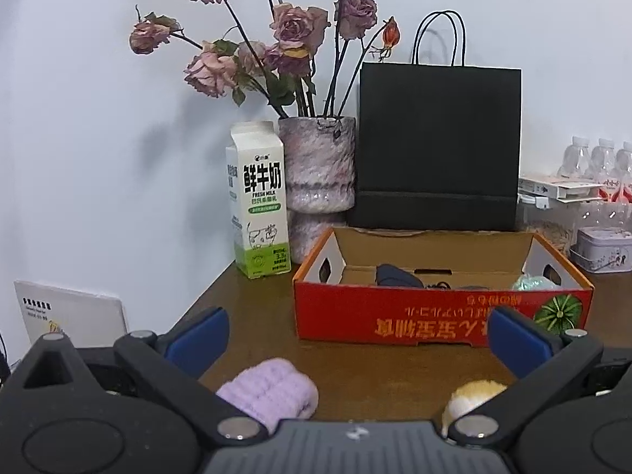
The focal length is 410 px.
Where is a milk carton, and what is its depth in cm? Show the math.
Position in the image: (256, 159)
Opposite edges: (252, 121), (263, 275)
Span in pixels = sqrt((263 - 252)^2 + (275 - 121)^2) = 154 px
Real span: about 23.5 cm
Depth = focal length * real span / span in pixels = 410 * 23.5 / 154 = 62.6 cm
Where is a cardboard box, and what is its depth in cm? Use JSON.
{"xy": [341, 304], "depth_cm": 41.2}
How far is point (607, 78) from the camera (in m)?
0.664
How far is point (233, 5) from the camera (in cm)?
67.4
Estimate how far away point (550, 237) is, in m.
0.623
